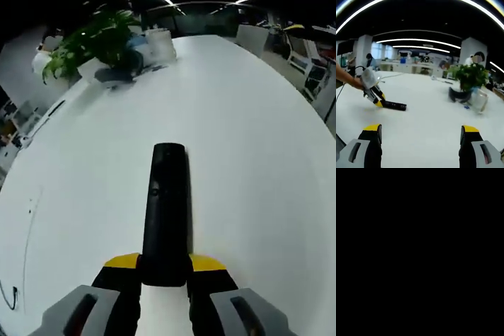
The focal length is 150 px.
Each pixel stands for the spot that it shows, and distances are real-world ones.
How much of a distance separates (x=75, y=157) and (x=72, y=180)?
0.181ft

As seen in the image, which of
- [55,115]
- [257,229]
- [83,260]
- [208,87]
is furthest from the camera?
[55,115]

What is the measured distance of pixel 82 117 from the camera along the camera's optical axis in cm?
34.7

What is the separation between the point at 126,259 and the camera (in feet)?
0.32

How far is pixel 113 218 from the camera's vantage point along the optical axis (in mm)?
161

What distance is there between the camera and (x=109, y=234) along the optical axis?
0.496 feet

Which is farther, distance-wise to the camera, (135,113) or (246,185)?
(135,113)

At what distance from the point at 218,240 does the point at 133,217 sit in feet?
0.31

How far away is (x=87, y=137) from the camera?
0.28 meters

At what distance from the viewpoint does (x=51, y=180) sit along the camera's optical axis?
0.780 feet

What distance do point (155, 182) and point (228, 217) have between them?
84mm

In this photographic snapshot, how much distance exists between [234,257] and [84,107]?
1.660 ft

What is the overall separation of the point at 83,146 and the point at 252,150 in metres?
0.29

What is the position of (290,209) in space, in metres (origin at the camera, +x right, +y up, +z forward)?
(0.131, -0.041, 0.115)

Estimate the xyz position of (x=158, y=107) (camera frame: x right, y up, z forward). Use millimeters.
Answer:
(-17, 111, 261)

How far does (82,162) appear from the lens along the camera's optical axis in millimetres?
235

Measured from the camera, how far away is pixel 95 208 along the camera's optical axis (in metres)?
0.18

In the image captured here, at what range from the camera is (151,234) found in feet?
0.42

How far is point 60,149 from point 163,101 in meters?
0.26

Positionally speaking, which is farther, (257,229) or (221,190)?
(221,190)

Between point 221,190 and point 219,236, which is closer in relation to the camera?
point 219,236

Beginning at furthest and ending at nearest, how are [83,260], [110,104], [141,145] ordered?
[110,104] > [141,145] > [83,260]

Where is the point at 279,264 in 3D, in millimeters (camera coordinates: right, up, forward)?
(107, -89, 90)
